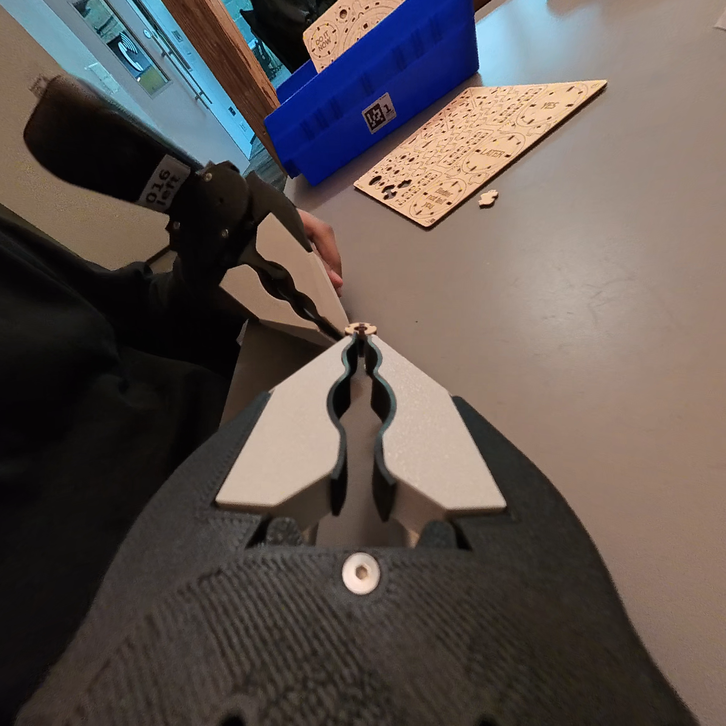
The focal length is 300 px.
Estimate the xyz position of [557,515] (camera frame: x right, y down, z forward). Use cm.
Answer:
(4.0, 3.1, 6.2)

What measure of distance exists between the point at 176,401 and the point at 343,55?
433 millimetres

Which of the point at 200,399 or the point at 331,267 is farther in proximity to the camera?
the point at 200,399

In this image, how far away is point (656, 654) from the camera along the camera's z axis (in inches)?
3.70

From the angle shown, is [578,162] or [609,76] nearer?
[578,162]

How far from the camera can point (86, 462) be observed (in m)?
0.23

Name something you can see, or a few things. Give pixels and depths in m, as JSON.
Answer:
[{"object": "blue bin", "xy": [373, 90], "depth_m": 0.389}]

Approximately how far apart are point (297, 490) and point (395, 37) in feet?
1.64

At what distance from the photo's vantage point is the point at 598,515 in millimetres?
117

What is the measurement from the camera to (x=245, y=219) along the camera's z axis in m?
0.21

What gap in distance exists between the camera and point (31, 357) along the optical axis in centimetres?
24.0

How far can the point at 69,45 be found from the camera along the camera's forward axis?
285.0 cm

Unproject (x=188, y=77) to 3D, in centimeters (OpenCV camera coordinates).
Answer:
(-228.0, -374.1, 398.9)

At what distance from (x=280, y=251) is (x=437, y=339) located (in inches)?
4.69

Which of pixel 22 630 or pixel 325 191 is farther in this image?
pixel 325 191

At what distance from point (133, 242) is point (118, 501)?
473.1 centimetres

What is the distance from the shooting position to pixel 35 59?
2.66m

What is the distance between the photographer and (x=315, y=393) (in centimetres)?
9.5
